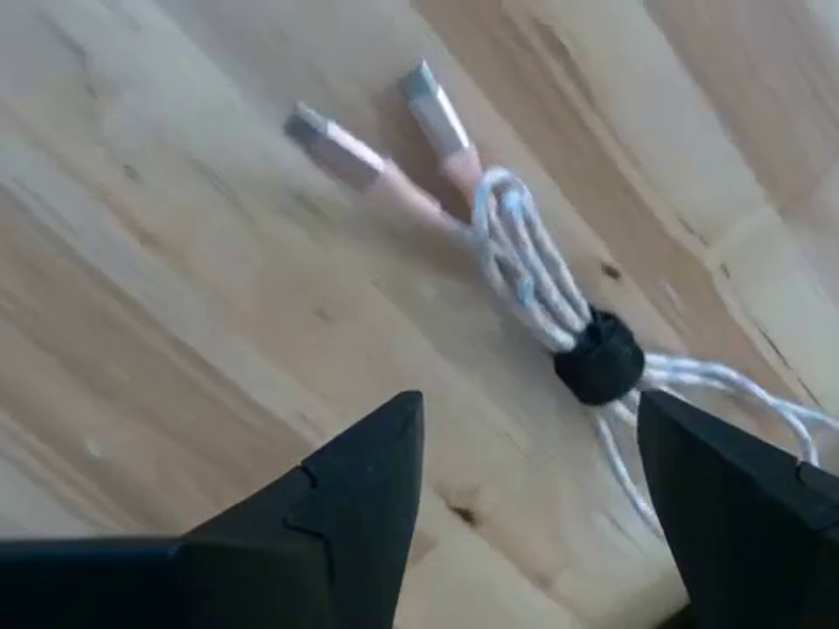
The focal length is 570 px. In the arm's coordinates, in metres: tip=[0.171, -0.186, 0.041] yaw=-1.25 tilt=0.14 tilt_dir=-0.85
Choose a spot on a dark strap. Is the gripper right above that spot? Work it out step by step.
Dark strap: pixel (602, 366)
Going straight down, the gripper lands at: (498, 319)
Offset right in the picture ≈ 0.025 m
Offset up in the picture ≈ -0.007 m
Picture right, in the arm's axes = (cos(yaw), sin(yaw)) = (cos(-1.25), sin(-1.25)) = (0.315, -0.949)
Picture up, in the arm's axes = (-sin(yaw), cos(yaw)) = (0.949, 0.315)
Move = offset right · picture right + offset up · picture up = 0.025 · (0.315, -0.949) + (-0.007) · (0.949, 0.315) = (0.001, -0.026) m
Goal = tip + move = (0.171, -0.186) + (0.001, -0.026) = (0.172, -0.212) m
Distance to move = √(0.001² + (-0.026)²) = 0.026 m
Lined up (within 0.02 m)? 0.026 ≥ 0.02, so no
